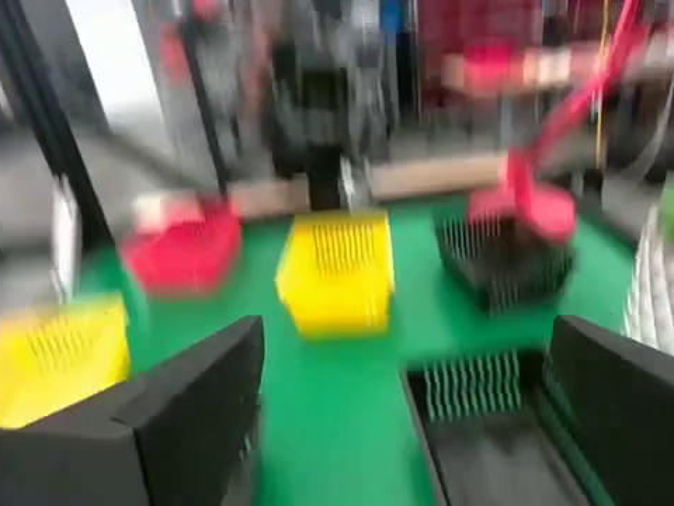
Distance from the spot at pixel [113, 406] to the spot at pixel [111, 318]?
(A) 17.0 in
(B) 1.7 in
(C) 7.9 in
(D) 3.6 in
A
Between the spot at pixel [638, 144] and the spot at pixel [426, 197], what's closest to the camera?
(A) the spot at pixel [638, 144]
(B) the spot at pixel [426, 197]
B
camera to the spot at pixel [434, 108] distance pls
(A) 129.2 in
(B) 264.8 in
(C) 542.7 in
A
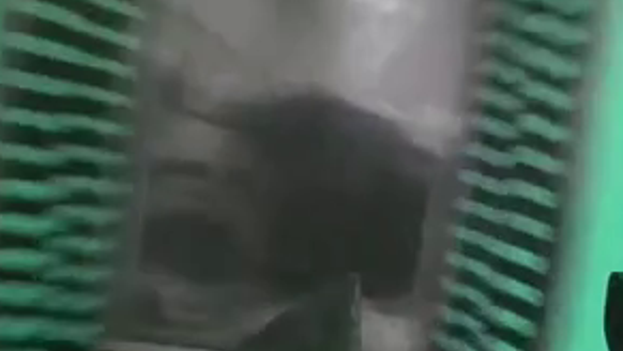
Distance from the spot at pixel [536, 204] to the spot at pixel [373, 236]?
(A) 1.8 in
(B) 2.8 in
A
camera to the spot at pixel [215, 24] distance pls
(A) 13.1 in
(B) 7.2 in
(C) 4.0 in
B
